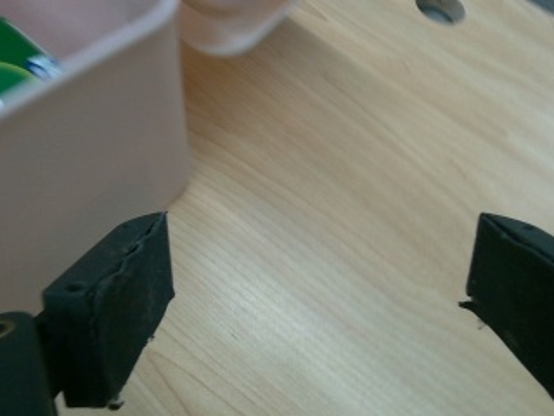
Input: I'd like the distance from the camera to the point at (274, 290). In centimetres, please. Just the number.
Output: 21.6
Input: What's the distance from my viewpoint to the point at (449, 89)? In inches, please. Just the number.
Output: 12.0
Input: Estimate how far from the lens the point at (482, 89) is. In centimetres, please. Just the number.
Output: 31.0
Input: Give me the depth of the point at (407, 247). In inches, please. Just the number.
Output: 9.4
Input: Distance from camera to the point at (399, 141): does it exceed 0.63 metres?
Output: No.
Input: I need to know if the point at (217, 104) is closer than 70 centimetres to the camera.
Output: Yes.
